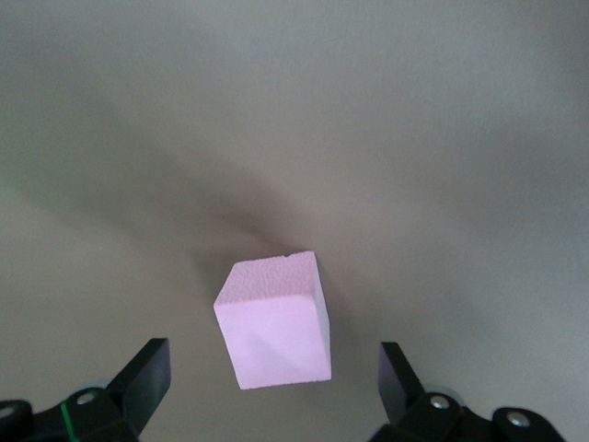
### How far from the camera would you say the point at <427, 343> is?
27.3 centimeters.

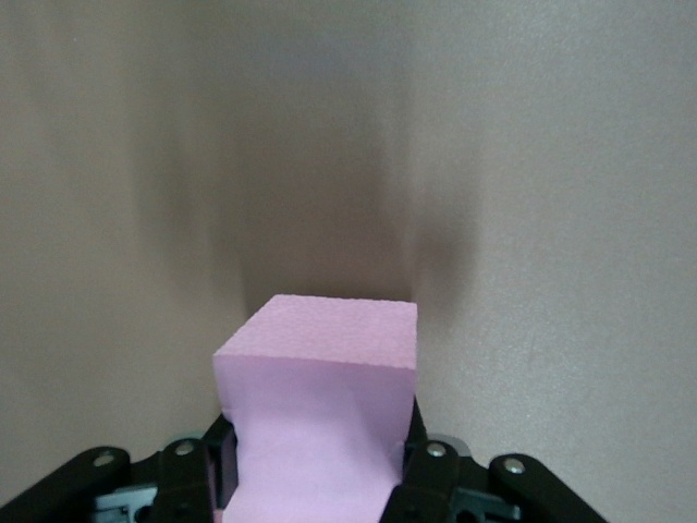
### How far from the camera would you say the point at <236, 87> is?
17.2 centimeters.

